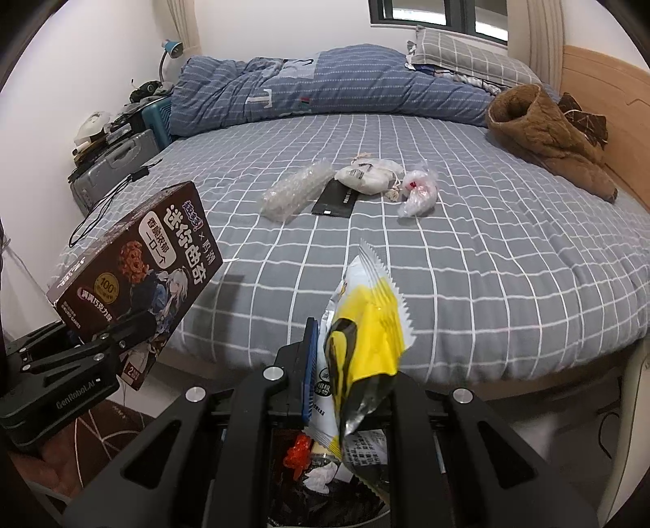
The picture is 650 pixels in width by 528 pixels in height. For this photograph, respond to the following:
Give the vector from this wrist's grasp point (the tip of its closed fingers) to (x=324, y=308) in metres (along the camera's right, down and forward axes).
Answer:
(-0.008, 0.008, 0.122)

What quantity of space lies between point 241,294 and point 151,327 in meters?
0.132

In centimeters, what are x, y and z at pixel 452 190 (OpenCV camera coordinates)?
(21.8, -13.4, 39.9)

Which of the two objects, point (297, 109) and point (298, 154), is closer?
point (298, 154)

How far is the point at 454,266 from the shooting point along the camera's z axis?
271mm

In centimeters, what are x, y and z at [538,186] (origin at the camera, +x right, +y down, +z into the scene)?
(46.9, -17.7, 40.2)

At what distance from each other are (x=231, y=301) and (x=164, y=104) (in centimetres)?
124.1

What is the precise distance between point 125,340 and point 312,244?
242 mm

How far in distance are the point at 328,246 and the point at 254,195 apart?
0.208m

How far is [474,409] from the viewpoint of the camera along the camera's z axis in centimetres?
5.6

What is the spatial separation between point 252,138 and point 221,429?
0.883 meters

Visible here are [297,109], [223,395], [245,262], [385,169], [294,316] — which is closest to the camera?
[223,395]

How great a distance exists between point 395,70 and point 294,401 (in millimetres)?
1075

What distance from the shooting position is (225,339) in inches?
10.25

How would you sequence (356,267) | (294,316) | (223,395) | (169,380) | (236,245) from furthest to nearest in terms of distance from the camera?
(169,380), (236,245), (294,316), (356,267), (223,395)

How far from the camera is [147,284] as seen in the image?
144 mm

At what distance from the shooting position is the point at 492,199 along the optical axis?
376mm

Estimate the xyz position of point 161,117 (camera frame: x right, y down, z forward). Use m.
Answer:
(-0.826, -0.715, 0.853)

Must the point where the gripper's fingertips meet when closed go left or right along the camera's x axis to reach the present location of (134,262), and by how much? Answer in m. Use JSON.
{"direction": "left", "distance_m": 0.135}

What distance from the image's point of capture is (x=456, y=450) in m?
0.047

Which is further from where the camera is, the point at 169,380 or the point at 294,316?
the point at 169,380

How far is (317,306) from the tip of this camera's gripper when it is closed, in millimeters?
126

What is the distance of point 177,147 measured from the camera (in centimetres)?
86.2

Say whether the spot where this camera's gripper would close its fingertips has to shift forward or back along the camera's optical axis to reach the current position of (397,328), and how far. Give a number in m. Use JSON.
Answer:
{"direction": "back", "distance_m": 0.060}

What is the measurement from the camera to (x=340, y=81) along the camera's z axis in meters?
0.774

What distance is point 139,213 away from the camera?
0.141 m

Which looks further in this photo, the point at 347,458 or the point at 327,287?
the point at 327,287
